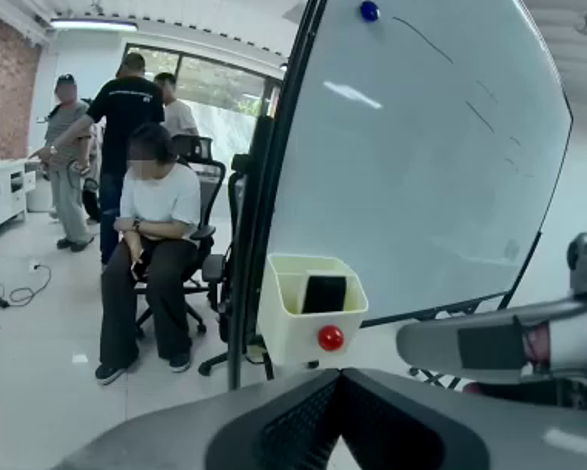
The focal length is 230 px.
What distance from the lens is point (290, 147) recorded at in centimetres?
28.4

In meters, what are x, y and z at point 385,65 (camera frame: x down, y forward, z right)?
(-0.247, 0.277, 0.124)

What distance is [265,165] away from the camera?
276 mm

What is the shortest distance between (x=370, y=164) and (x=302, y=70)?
0.164 m

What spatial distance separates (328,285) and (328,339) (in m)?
0.074

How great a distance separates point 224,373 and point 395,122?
139.4 centimetres

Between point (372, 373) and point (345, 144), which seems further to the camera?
point (345, 144)

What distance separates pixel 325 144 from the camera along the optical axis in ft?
0.980

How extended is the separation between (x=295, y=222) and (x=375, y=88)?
224 mm

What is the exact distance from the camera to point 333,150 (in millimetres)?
306

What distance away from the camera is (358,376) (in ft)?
0.281

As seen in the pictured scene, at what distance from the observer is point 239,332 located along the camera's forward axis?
325 mm

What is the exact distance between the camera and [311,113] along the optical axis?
0.906 feet

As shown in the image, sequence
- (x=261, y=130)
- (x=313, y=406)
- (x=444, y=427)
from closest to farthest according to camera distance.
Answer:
(x=444, y=427), (x=313, y=406), (x=261, y=130)

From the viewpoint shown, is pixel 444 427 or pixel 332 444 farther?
pixel 332 444

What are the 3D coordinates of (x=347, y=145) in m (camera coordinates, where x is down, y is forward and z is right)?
(-0.127, 0.310, 0.073)

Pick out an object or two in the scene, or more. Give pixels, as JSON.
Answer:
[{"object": "eraser", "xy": [325, 295]}, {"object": "box", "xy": [291, 312]}]

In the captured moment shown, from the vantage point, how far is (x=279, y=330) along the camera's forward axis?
10.15 inches
